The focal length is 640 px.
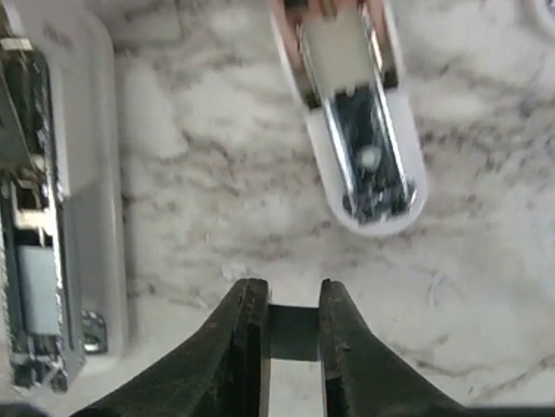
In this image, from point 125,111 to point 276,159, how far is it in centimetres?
4.3

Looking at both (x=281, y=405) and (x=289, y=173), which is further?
(x=281, y=405)

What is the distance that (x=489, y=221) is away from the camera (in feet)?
0.58

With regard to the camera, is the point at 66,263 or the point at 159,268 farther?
the point at 159,268

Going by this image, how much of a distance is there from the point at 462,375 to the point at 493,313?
0.02 m

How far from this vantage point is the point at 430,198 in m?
0.18

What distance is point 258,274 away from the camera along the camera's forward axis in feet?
0.62

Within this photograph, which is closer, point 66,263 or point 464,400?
point 66,263

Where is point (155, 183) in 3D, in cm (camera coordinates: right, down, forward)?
(-3.4, -0.7, 18.4)

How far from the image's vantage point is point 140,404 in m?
0.08

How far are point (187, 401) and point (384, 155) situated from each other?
0.304 ft

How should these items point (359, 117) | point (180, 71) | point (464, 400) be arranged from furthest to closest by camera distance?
point (464, 400) > point (180, 71) > point (359, 117)

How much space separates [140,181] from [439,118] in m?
0.09

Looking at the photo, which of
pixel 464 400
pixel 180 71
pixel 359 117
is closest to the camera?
pixel 359 117

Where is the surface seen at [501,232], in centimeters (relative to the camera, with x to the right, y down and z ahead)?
(6.4, 0.7, 17.8)

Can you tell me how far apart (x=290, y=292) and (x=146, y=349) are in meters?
0.05

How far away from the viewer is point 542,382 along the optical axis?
192 mm

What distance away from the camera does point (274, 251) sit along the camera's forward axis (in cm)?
18.7

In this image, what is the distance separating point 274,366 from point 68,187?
8.4 centimetres

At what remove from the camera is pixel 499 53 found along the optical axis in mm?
164

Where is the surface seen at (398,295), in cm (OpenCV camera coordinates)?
(3.6, 2.6, 18.7)

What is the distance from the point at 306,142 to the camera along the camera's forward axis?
0.18 meters

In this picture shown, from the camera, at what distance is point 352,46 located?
0.14 meters
